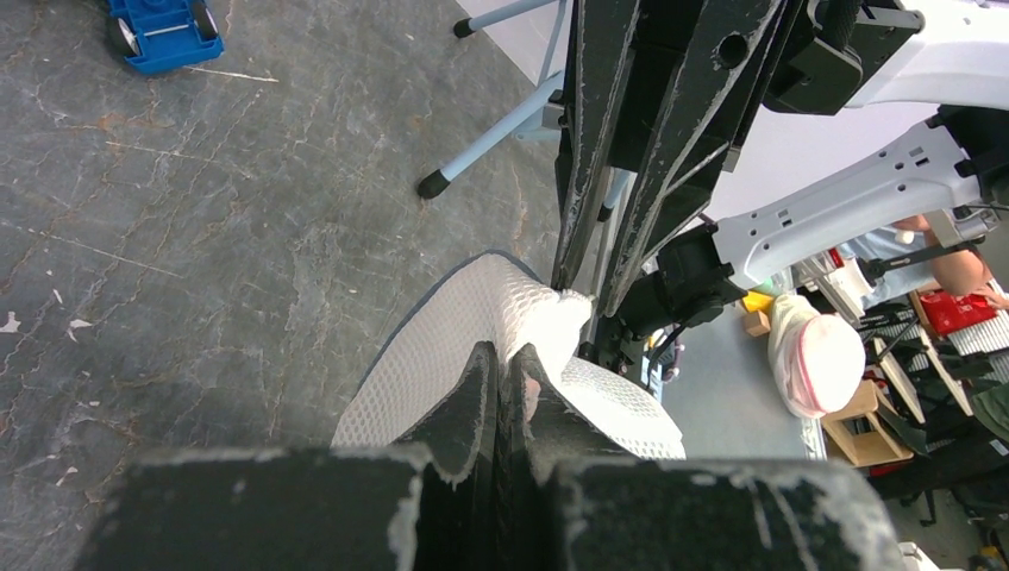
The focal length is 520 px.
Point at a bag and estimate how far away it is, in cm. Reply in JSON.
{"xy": [814, 347], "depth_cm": 81.2}
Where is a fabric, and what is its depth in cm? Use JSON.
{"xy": [898, 286], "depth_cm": 131.5}
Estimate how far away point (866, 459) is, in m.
2.88
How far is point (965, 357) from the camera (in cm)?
272.6
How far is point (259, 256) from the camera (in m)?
0.34
